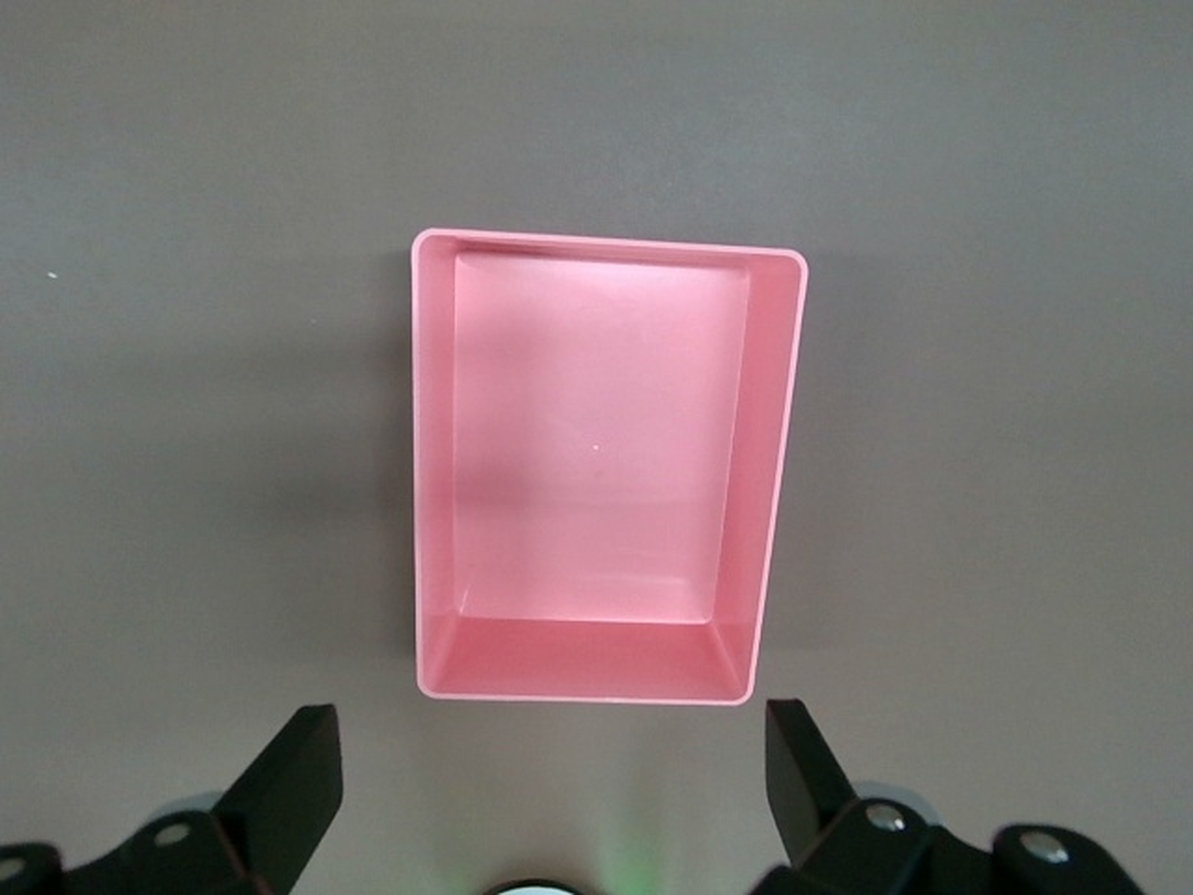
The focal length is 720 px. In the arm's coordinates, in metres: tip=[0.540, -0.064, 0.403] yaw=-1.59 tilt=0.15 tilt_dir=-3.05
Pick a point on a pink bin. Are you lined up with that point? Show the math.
Pink bin: pixel (603, 381)
Where the gripper would land: (571, 391)
Gap right in the picture: about 0.024 m
Gap up in the picture: about 0.007 m
Picture right, in the arm's axes = (cos(yaw), sin(yaw)) = (cos(-1.59), sin(-1.59)) = (-0.019, -1.000)
Picture up, in the arm's axes = (-sin(yaw), cos(yaw)) = (1.000, -0.019)
Move = gap right * picture right + gap up * picture up = 0.024 * (-0.019, -1.000) + 0.007 * (1.000, -0.019) = (0.007, -0.024) m
Target = tip + move = (0.540, -0.064) + (0.007, -0.024) = (0.547, -0.088) m
Distance to move = sqrt(0.007^2 + (-0.024)^2) = 0.025 m
Lined up (within 0.02 m)? 0.025 >= 0.02, so no
